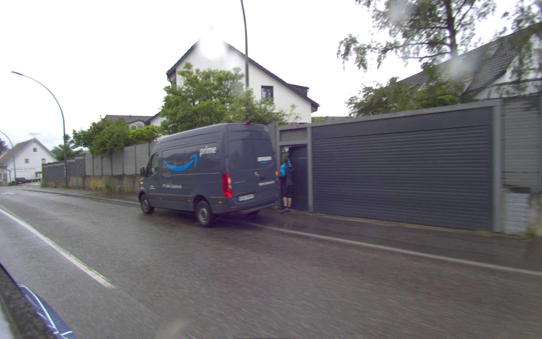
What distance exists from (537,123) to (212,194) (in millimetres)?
6933

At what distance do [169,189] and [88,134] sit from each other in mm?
16046

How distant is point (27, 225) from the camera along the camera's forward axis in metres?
8.35

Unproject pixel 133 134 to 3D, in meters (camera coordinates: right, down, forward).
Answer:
(-8.28, -2.03, 17.50)

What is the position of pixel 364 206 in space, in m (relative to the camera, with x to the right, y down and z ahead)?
(2.65, 1.00, 7.66)

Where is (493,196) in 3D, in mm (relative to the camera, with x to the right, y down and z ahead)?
(4732, 560, 5874)

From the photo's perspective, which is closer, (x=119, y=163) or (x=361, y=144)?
(x=361, y=144)

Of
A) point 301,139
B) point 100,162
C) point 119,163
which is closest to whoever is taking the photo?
point 301,139

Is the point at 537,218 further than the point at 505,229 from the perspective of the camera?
No

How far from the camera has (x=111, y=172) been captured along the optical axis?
1994 centimetres

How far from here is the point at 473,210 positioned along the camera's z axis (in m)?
6.10

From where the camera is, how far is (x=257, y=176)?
7352 millimetres

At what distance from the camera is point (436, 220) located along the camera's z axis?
6519mm

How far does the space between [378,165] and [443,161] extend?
4.79 ft

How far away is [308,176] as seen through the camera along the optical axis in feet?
28.6

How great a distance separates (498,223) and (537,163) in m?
1.32

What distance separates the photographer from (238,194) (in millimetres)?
6952

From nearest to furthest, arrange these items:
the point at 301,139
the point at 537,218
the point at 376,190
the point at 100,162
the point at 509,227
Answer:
the point at 537,218 < the point at 509,227 < the point at 376,190 < the point at 301,139 < the point at 100,162

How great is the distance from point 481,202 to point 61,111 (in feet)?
104

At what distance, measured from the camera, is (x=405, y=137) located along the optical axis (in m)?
6.90

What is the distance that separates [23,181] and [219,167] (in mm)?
65626

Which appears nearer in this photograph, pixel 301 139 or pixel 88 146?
pixel 301 139

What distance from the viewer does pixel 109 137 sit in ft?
61.3
